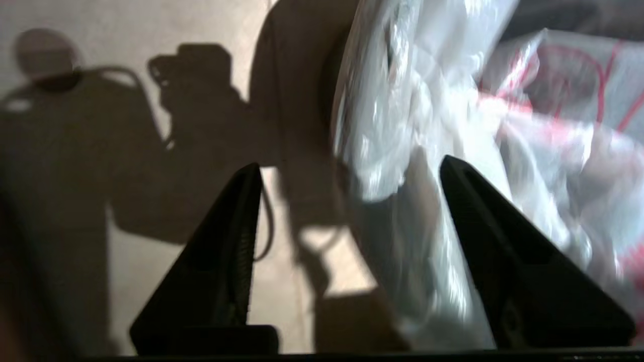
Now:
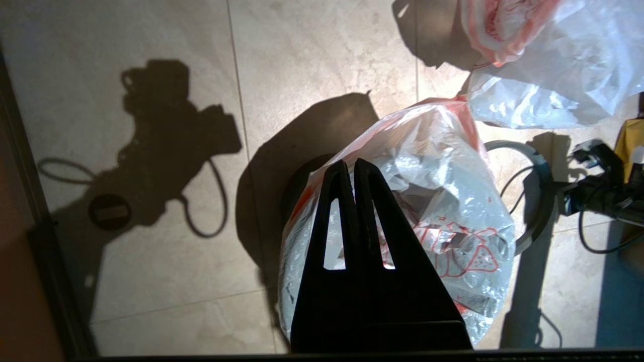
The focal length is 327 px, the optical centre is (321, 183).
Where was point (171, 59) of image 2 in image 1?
out of view
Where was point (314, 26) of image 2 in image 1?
out of view
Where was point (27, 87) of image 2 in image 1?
out of view
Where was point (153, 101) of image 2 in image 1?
out of view
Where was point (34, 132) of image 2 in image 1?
out of view
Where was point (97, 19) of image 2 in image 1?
out of view
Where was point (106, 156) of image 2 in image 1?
out of view
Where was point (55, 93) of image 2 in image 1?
out of view
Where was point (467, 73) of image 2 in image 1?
out of view
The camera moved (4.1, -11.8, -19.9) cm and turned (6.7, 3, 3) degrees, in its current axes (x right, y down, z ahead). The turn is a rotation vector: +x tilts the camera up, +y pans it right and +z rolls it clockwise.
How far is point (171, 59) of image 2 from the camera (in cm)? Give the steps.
Same point in image 1: out of view, so can't triangulate
Depth by eye ≈ 50.3 cm
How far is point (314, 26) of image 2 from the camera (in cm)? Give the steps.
Same point in image 1: out of view, so can't triangulate
Depth by eye ≈ 53.3 cm
